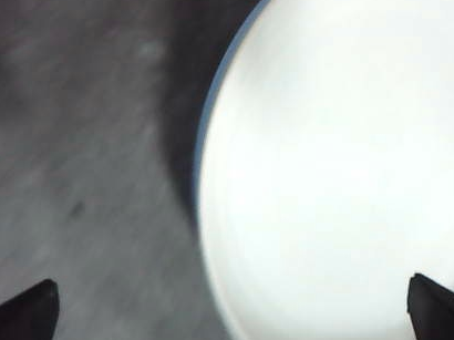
### Would the gripper still be short of the white plate seen at (387, 158) after advancing 20 cm in the direction it points? Answer in JSON.
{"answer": false}

### Side of the white plate seen at (387, 158) with respect to the end effector: left or right? Answer in JSON.
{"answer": "right"}

